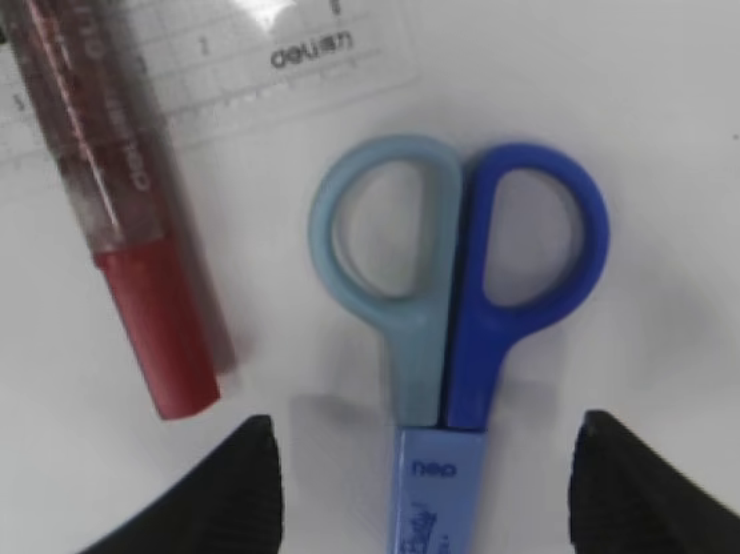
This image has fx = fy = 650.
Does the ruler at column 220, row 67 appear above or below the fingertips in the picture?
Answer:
In the picture, the ruler at column 220, row 67 is above the fingertips.
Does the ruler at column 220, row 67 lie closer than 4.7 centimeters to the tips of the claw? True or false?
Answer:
False
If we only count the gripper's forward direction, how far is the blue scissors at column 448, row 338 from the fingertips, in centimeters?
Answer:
The blue scissors at column 448, row 338: 0.9 centimeters.
